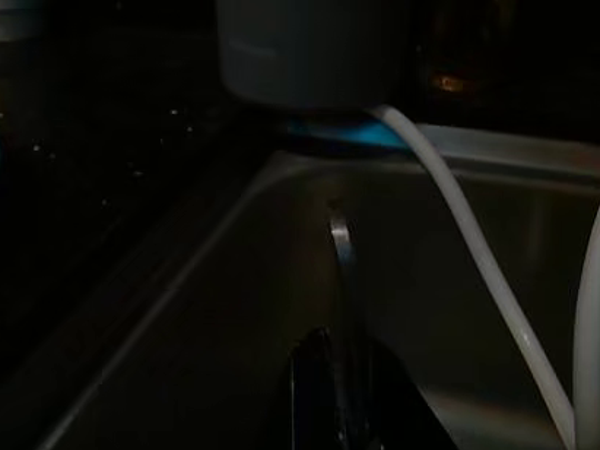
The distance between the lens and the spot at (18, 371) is 6.7 inches.
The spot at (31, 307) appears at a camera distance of 7.1 inches.
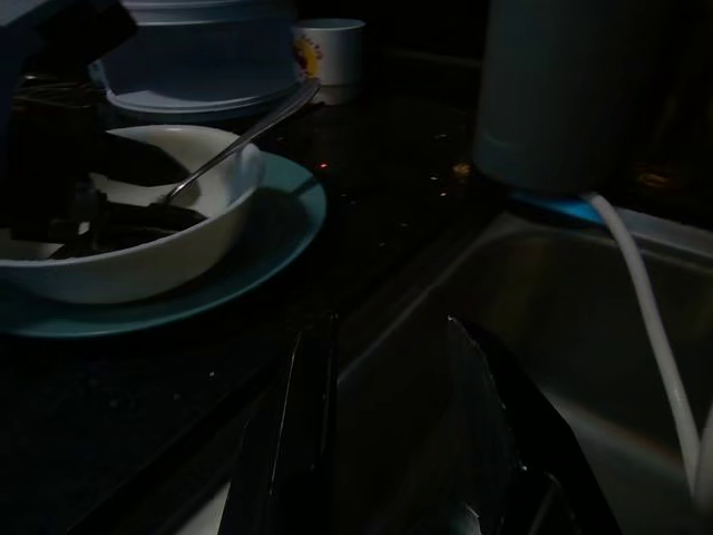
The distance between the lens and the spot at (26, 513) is 5.9 inches.
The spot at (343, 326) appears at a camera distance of 8.7 inches.
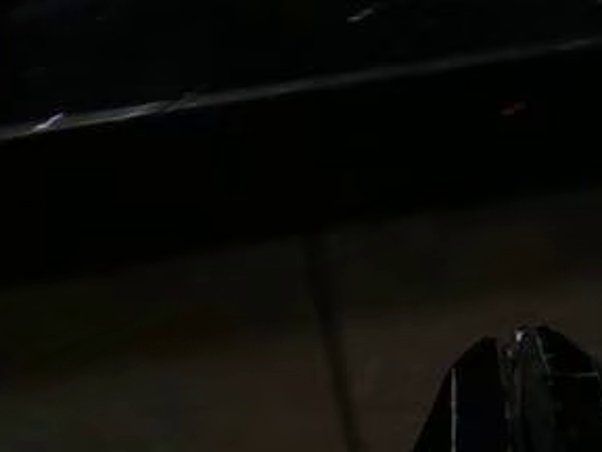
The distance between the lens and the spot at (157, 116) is 8.5 inches.
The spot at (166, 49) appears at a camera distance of 9.4 inches.
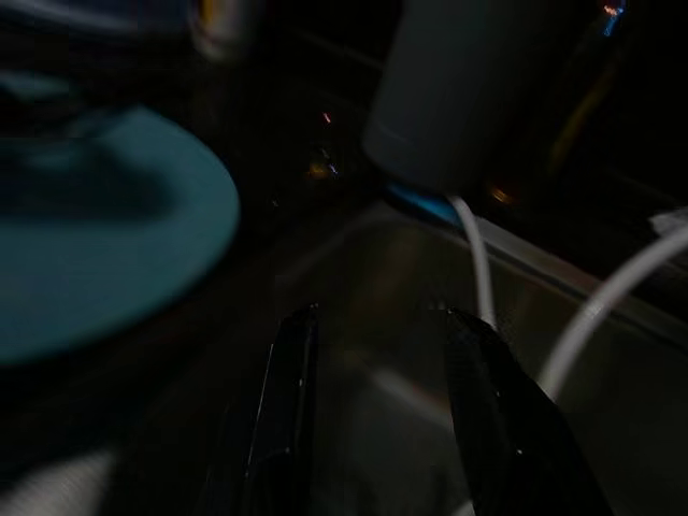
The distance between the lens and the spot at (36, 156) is 8.4 inches.
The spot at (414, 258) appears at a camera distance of 14.9 inches.
